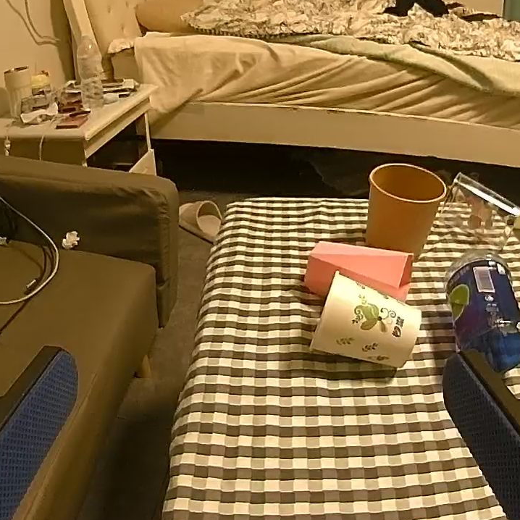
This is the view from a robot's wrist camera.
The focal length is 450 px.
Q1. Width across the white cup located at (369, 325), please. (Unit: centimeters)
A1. Roughly 6 cm

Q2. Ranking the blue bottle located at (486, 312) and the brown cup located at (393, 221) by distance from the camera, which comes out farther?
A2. The brown cup

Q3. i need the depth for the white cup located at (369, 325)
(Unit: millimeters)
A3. Roughly 340 mm

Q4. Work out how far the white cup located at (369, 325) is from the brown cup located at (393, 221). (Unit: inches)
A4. Roughly 6 in

